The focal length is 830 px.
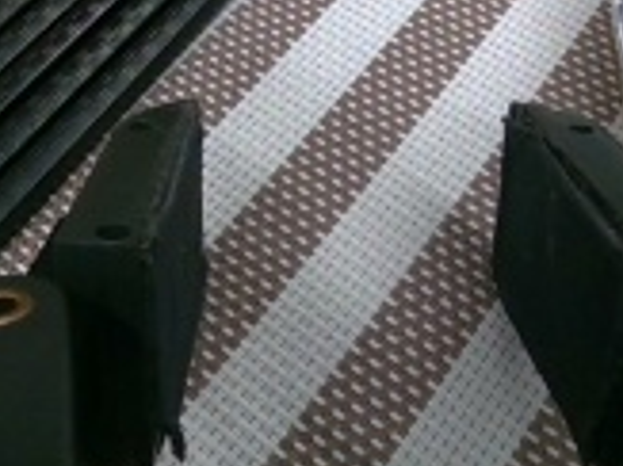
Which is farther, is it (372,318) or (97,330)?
(372,318)

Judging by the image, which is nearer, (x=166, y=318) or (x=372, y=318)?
(x=166, y=318)

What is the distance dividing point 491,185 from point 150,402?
6.3cm

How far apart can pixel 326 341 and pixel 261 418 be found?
0.012 meters

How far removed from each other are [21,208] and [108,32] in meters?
0.031

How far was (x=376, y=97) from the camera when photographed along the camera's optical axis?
0.123 meters

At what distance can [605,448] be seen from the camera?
76mm

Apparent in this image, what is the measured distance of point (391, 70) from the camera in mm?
125

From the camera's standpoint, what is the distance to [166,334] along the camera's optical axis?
0.246 ft

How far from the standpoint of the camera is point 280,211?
0.377 ft

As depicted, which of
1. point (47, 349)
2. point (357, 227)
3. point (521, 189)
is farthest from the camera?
point (357, 227)

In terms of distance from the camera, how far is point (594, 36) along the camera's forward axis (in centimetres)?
12.9

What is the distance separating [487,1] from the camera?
131 mm

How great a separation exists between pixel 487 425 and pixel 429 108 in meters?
0.046

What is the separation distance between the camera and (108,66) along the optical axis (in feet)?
0.400

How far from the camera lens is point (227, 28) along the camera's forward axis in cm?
12.7

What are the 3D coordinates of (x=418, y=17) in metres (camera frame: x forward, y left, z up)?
(0.129, -0.017, 0.034)

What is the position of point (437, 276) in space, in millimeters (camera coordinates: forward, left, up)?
(112, -17, -6)

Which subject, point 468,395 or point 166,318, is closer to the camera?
point 166,318

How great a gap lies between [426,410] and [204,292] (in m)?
0.032

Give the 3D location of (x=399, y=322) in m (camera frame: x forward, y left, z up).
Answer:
(0.109, -0.011, -0.011)

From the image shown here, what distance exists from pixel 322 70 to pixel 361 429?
0.173ft

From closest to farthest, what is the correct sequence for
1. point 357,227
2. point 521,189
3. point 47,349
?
point 47,349 < point 521,189 < point 357,227
